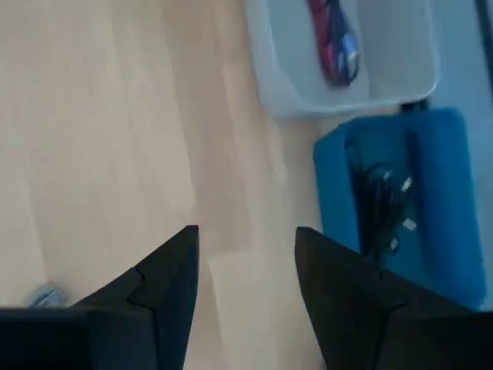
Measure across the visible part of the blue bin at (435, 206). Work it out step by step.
True size ≈ 13.7 cm
Edges: (322, 224), (474, 206)
Apparent size = √((474 − 322)² + (224 − 206)²) = 153 px
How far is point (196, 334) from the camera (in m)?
0.31
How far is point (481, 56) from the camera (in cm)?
142.2
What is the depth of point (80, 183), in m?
0.29
